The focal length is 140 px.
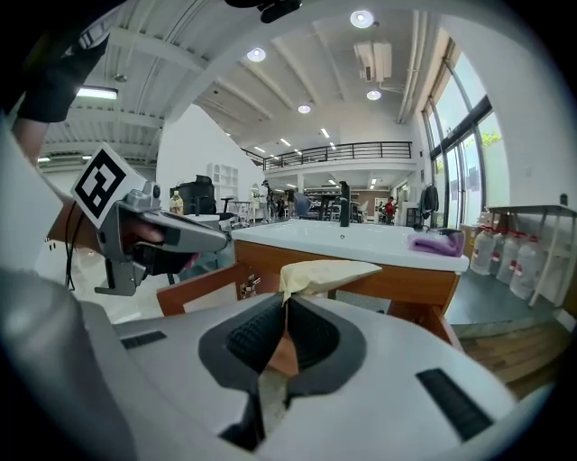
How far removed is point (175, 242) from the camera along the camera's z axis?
13.0cm

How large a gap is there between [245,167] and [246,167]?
0.209 feet

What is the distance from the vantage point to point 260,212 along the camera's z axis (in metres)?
5.596

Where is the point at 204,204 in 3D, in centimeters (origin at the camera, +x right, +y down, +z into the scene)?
(-152.5, -41.0, 217.2)

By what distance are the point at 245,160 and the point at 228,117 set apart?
4.219 m

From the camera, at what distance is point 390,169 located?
15.132ft

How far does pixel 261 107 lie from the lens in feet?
18.445

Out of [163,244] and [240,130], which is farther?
[240,130]

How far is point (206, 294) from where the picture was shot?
30.7cm

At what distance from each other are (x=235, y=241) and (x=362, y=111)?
7741 mm

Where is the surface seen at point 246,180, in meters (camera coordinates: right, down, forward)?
(-1.633, -1.788, 4.848)

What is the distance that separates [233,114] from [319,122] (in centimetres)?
471.3

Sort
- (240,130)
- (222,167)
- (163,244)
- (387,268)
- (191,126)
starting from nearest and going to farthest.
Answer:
(163,244)
(387,268)
(191,126)
(222,167)
(240,130)

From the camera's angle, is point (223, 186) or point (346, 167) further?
point (346, 167)

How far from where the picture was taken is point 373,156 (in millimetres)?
5005

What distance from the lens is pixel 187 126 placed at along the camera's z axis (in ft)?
8.094

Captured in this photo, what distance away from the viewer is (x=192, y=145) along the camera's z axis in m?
2.722
